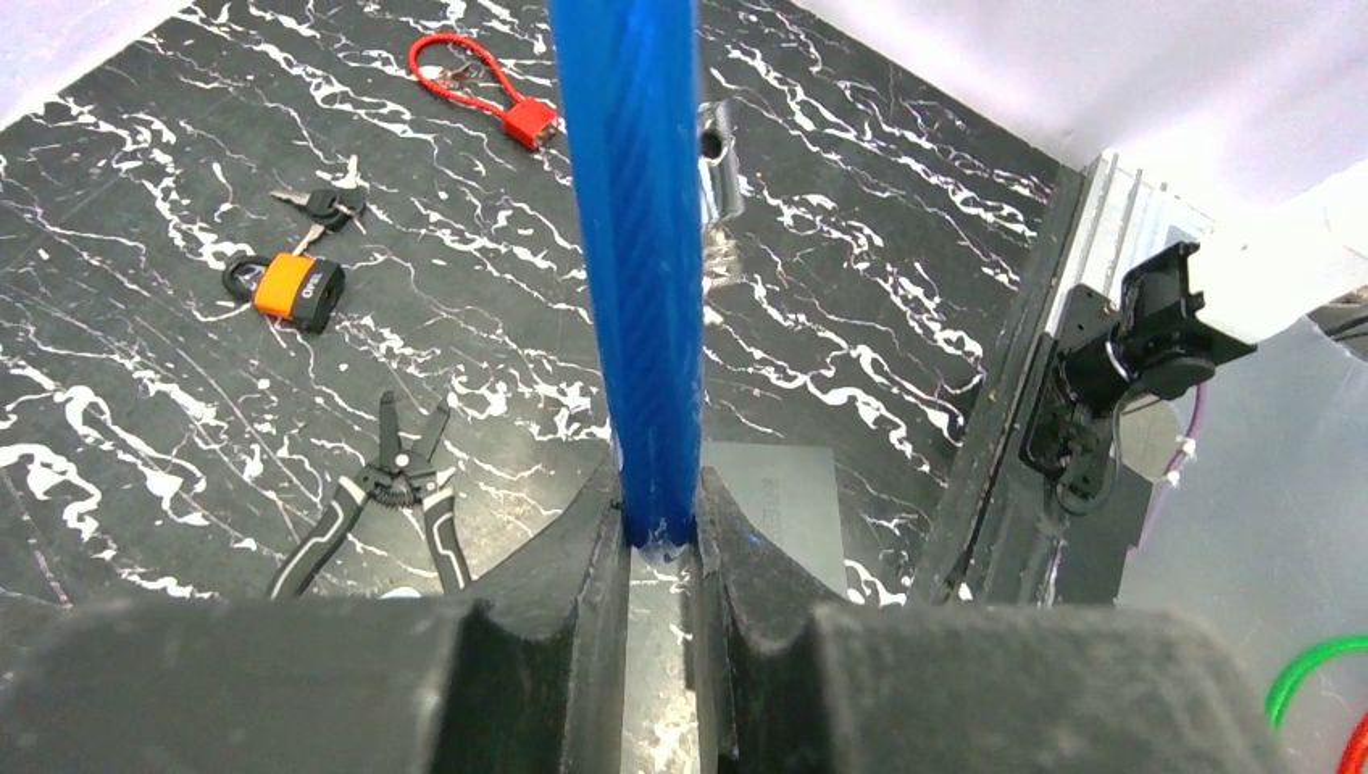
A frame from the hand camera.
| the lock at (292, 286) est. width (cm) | 4.3 |
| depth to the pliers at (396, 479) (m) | 0.441 |
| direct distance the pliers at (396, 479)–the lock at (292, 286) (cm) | 14.4 |
